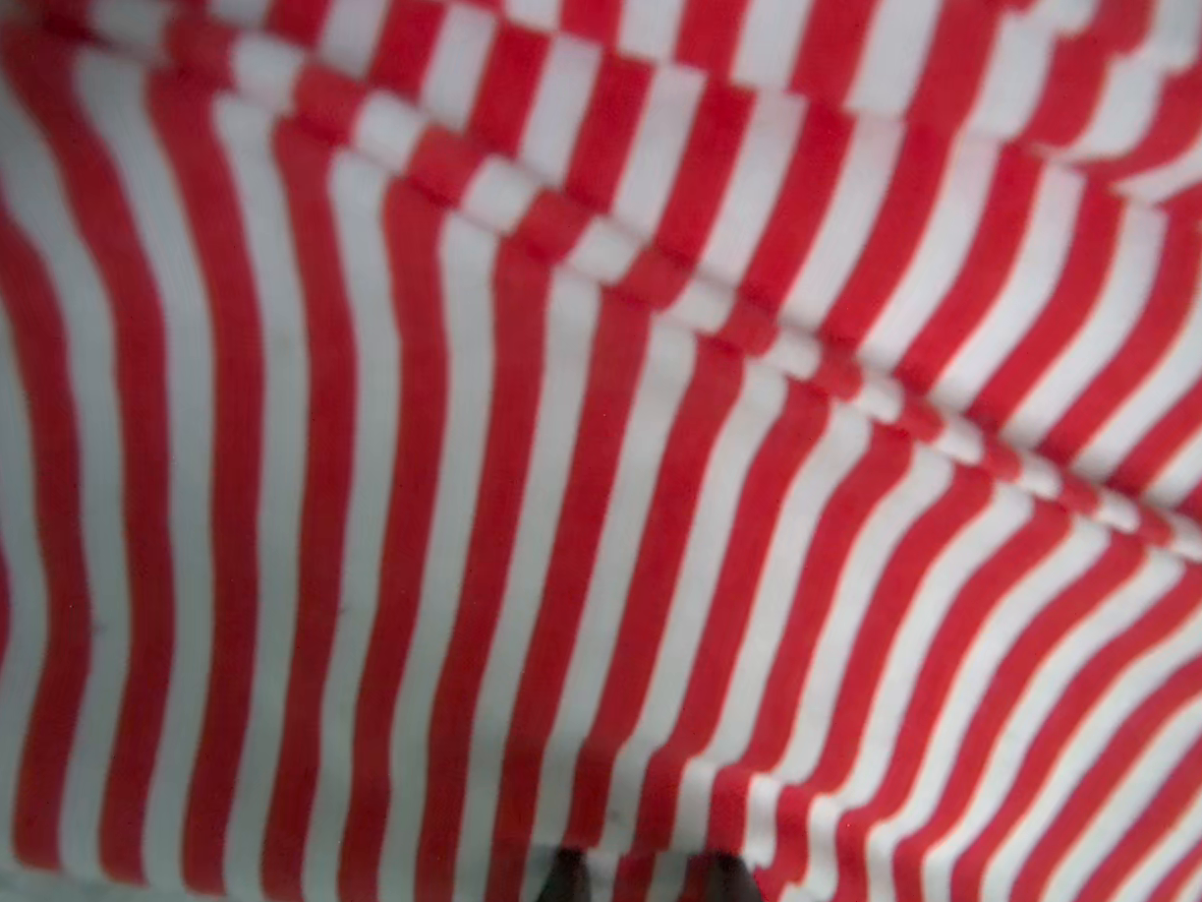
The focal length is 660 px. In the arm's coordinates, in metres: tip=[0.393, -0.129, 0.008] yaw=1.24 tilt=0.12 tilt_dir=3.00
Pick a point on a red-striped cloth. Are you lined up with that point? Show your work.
Red-striped cloth: at (804, 380)
Going straight down, the gripper lands at: (632, 875)
Error right in the image ≈ 0.020 m
Error up in the image ≈ 0.066 m
Image right, in the arm's axes = (cos(yaw), sin(yaw)) = (cos(1.24), sin(1.24)) = (0.325, 0.946)
Image up, in the arm's axes = (-sin(yaw), cos(yaw)) = (-0.946, 0.325)
Move = error right × image right + error up × image up = 0.020 × (0.325, 0.946) + 0.066 × (-0.946, 0.325) = (-0.056, 0.040) m
Goal = tip + move = (0.393, -0.129) + (-0.056, 0.040) = (0.337, -0.089) m
Distance to move = √((-0.056)² + 0.040²) = 0.069 m
Lined up (within 0.02 m)? 0.069 ≥ 0.02, so no
